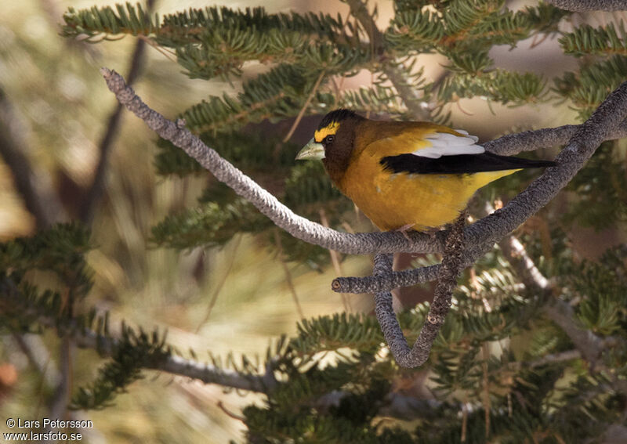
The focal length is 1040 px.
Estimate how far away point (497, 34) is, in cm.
69.6
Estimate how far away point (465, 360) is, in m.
0.779
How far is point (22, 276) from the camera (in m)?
0.880
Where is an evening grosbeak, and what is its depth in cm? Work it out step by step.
Pixel: (407, 168)
Edge pixels: (301, 152), (555, 164)
Apparent size = sqrt((555 - 301)^2 + (164 - 152)^2) = 254 px
True size ≈ 16.5 cm
Depth = focal length * true size / apparent size = 1040 * 16.5 / 254 = 67.6 cm
